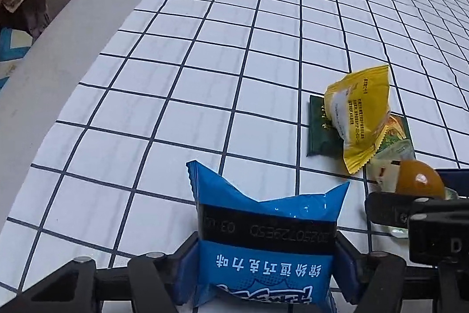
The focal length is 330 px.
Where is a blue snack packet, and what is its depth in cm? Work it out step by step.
Location: (269, 251)
Opposite edges: (198, 233), (334, 246)
Size in the image = sqrt((334 - 198)^2 + (246 - 233)^2) = 137 px
Actual size ≈ 5.4 cm
Depth = focal length * actual size / size in the image = 330 * 5.4 / 137 = 13.0 cm
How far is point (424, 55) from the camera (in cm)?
34.3
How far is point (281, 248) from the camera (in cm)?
12.4
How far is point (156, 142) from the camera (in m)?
0.200
